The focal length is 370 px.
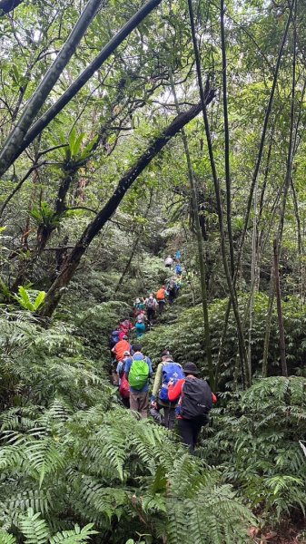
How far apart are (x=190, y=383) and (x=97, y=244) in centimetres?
964

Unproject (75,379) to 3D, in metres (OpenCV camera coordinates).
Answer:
(-0.73, 1.02, 3.48)

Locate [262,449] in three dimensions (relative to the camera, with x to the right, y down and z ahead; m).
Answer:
(1.18, 1.91, 3.96)

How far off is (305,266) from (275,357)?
299 cm

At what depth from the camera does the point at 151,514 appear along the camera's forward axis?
2191 millimetres

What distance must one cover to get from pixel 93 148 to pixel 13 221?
15.5ft

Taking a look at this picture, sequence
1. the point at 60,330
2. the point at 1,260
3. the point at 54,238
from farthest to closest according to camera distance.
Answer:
the point at 54,238 → the point at 1,260 → the point at 60,330

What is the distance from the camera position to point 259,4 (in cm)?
471

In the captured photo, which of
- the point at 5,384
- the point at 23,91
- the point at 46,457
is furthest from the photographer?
the point at 23,91

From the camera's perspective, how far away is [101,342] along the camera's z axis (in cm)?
1210

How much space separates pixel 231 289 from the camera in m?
4.63

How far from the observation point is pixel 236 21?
16.3 ft

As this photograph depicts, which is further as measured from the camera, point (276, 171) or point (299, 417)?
point (276, 171)

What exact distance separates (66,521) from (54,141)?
603cm

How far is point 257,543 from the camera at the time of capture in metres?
2.98

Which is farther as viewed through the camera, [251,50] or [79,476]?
[251,50]

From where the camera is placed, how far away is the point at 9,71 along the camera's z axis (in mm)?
5238

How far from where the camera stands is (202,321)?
31.7ft

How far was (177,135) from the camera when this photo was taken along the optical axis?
7.56 meters

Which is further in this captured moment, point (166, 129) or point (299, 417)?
point (166, 129)

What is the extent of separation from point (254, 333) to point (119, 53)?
567 centimetres

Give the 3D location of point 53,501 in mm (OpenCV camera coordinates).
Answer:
(-547, 1260, 2020)

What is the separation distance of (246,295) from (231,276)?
4.82 metres
